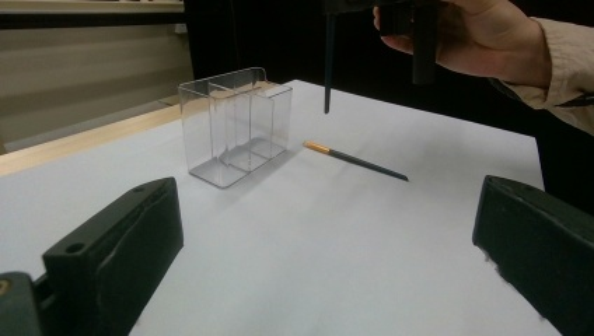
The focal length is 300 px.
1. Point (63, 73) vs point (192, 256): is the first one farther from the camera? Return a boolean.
True
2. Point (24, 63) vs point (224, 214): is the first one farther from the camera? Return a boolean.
True
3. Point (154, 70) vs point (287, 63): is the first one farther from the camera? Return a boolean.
True
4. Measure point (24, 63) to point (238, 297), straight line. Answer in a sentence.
I get 57.1in.
